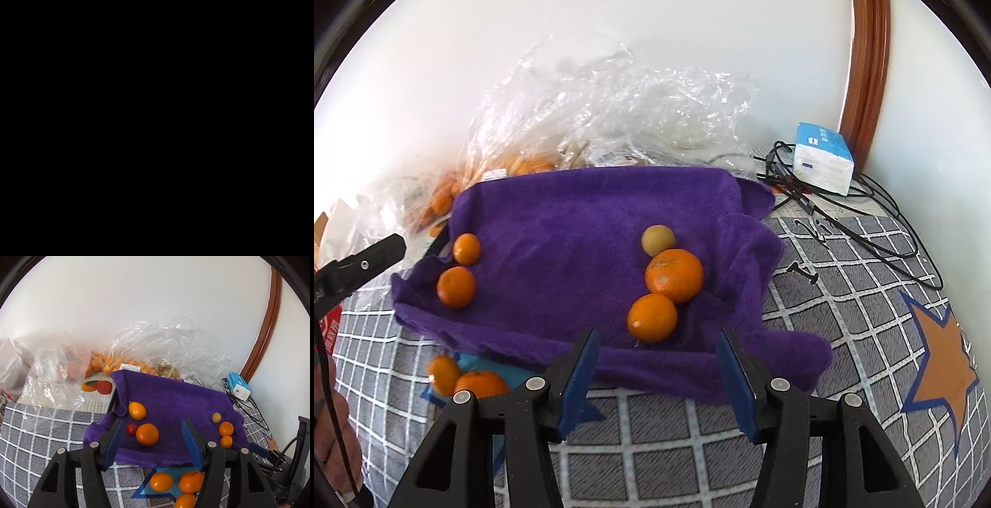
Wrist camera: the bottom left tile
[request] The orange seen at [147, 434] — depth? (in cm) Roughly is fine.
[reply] 18 centimeters.
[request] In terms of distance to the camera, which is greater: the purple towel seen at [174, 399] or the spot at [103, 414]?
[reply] The purple towel seen at [174, 399].
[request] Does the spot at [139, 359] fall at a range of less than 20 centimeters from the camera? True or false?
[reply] False.
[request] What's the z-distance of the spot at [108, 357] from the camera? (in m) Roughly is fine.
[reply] 0.31 meters.
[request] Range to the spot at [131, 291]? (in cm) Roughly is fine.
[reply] 26 centimeters.
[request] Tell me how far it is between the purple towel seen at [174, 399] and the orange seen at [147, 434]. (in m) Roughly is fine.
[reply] 0.15 meters.
